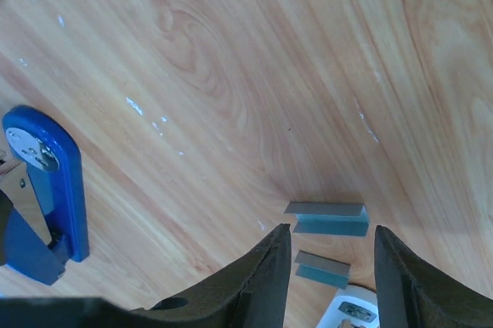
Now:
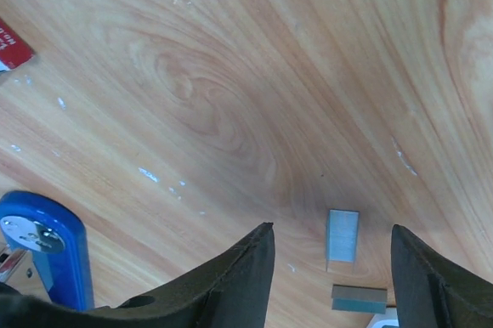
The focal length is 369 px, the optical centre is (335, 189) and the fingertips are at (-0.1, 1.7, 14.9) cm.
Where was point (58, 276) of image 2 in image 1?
[58, 202]
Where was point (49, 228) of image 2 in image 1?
[48, 146]
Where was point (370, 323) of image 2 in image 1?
[333, 298]
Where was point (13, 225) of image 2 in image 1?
[16, 137]
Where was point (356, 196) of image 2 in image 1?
[321, 157]
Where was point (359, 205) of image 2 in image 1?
[323, 167]
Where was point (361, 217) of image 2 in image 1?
[325, 181]
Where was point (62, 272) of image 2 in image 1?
[62, 197]
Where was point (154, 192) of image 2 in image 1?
[139, 125]
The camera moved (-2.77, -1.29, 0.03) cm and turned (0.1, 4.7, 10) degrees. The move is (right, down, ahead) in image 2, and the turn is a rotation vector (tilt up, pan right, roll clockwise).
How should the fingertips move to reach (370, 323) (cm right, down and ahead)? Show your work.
Match in image 1: (333, 298)
Lens distortion: small
Corrected for the turn = (333, 298) rotated by (-0.1, -4.7, -10) degrees = (322, 300)
Disparity in x = 322 - 370 = -48 px
Pixels from centre = 322 - 335 = -13 px
Depth = (focal length * move right - pixels from centre * move ahead) / disparity = (369 * (-2.77) - (-13) * 0.03) / (-48) = (-1022.13 - (-0.39)) / (-48) = -1021.74 / (-48) = 21.3 cm
Right of the camera = (x - centre x) * depth / focal length = (370 - 335) * 21.3 / 369 = 2.0 cm
Down from the camera = (y - centre y) * depth / focal length = (323 - 189) * 21.3 / 369 = 7.7 cm
Offset = (right, down, depth) - fingertips = (2.0, 7.7, 21.3) - (-0.1, 1.7, 14.9) = (2.1, 6.0, 6.4) cm
Between the fingers? no
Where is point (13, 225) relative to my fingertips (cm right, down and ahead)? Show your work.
Match in image 1: (16, 137)
Lens distortion: small
Corrected for the turn = (16, 137) rotated by (-0.1, -4.7, -10) degrees = (-46, 197)
Disparity in x = -46 - 13 = -59 px
Pixels from centre = -46 - 335 = -381 px
Depth = (focal length * move right - pixels from centre * move ahead) / disparity = (369 * (-2.77) - (-381) * 0.03) / (-59) = (-1022.13 - (-11.43)) / (-59) = -1010.7 / (-59) = 17.1 cm
Right of the camera ~ -15.2 cm
Down from the camera ~ 1.7 cm
Offset = (right, down, depth) - fingertips = (-15.2, 1.7, 17.1) - (-0.1, 1.7, 14.9) = (-15.1, 0.0, 2.2) cm
Between the fingers? no
